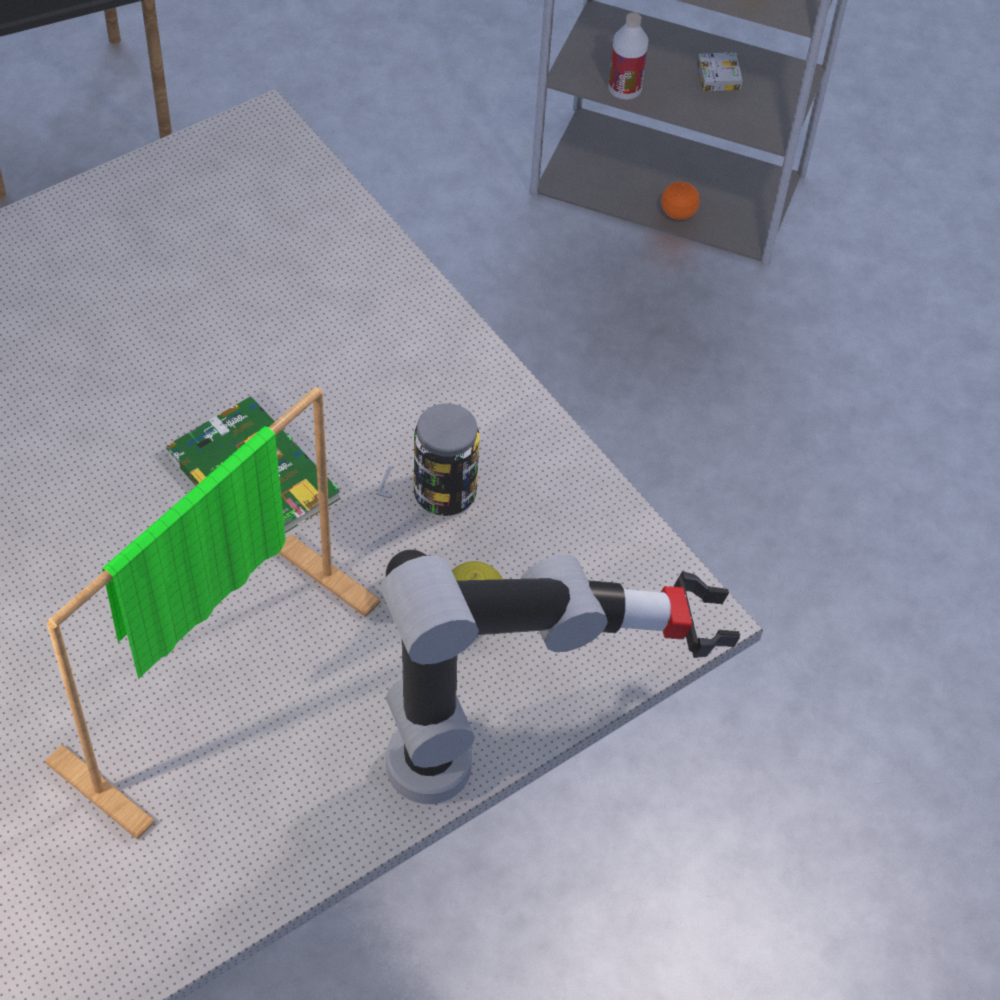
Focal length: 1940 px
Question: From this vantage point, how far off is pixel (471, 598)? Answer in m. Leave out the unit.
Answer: 2.13

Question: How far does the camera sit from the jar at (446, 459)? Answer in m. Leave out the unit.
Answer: 2.53

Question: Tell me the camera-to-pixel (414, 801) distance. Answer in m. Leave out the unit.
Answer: 2.38

